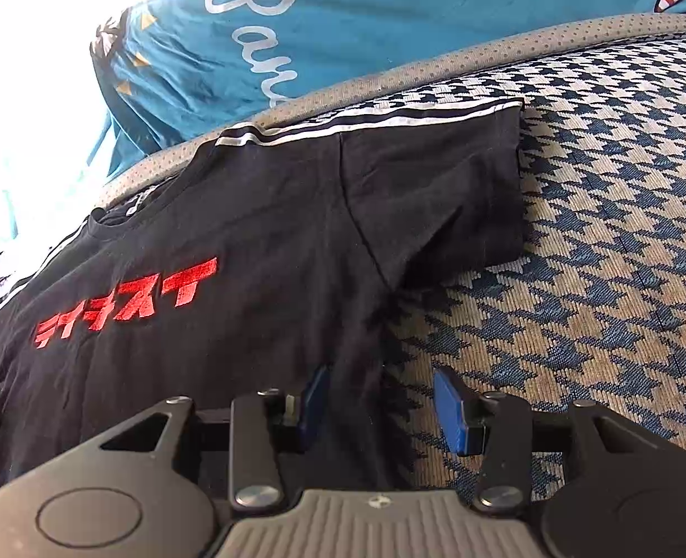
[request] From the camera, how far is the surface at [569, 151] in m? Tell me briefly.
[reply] The camera is 0.209m from the surface at [569, 151].
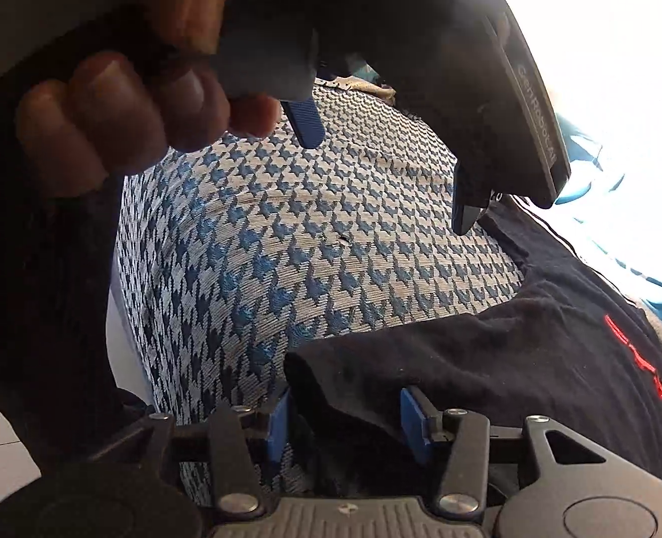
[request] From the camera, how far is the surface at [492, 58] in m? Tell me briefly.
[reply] The camera is 0.086m from the surface at [492, 58].
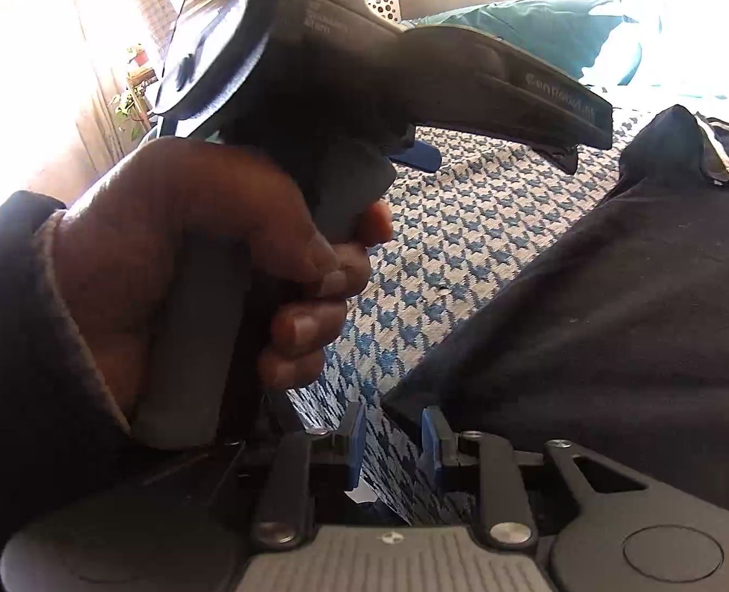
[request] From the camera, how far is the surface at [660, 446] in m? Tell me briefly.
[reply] The camera is 0.125m from the surface at [660, 446].
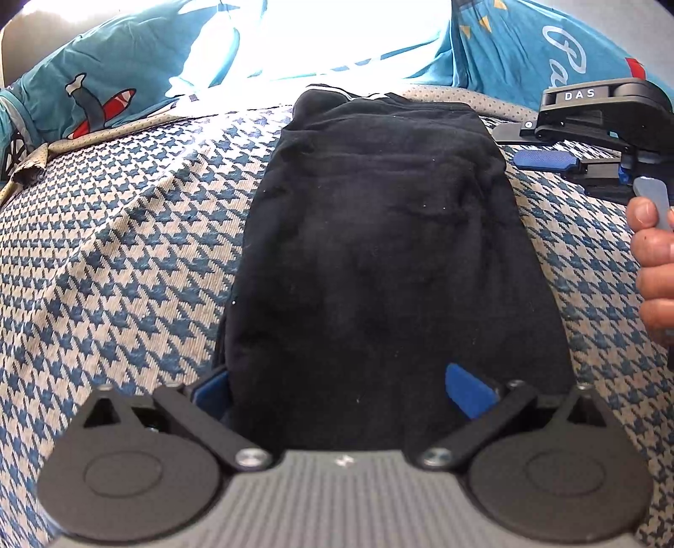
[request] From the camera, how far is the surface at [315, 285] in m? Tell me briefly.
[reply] The camera is 0.159m from the surface at [315, 285].
